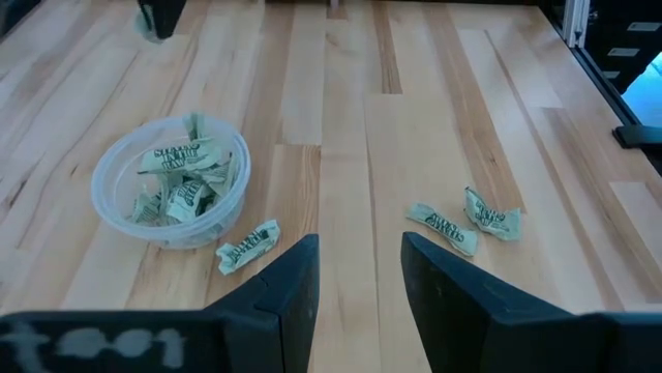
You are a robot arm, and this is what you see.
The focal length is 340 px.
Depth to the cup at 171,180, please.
245 mm
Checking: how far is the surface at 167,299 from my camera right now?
232 mm
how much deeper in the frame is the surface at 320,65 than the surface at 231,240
138 mm
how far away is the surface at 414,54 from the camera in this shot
421 mm
